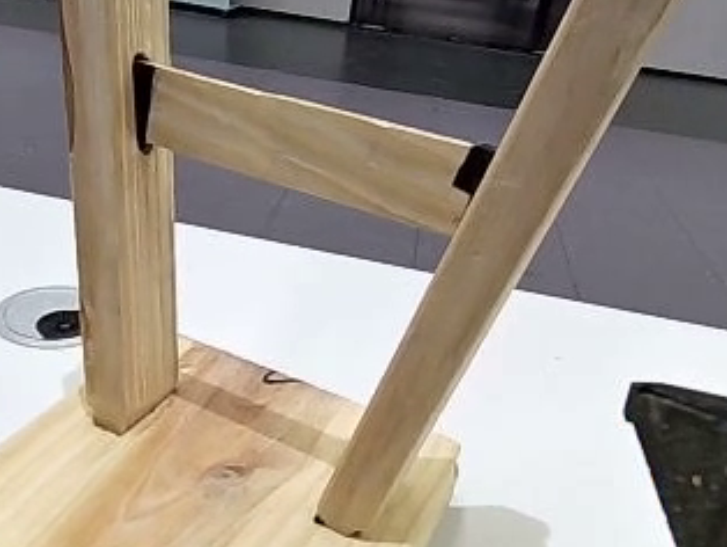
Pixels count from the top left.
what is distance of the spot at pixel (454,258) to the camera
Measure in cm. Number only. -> 19.3
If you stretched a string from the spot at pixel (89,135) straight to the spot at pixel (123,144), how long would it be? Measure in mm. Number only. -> 11
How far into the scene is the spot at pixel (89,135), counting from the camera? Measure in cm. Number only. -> 22.3
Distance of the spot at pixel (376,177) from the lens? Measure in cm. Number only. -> 20.6
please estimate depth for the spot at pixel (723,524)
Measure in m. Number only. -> 0.078
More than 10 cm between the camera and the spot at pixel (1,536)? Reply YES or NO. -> YES.
